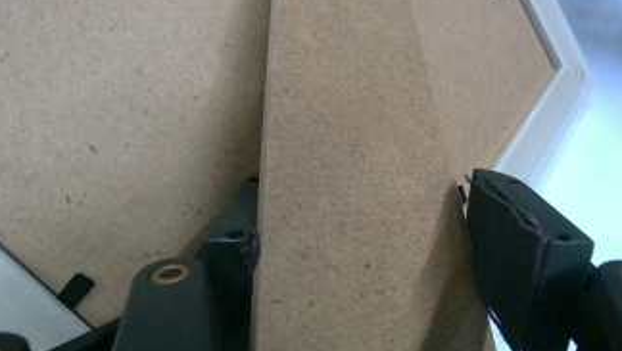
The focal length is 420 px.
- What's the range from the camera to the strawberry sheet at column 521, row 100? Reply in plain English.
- I don't see the strawberry sheet anywhere in the frame.
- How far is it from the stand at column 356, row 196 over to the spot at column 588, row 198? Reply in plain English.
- A straight line from the stand at column 356, row 196 to the spot at column 588, row 198 would be 15.6 cm long.
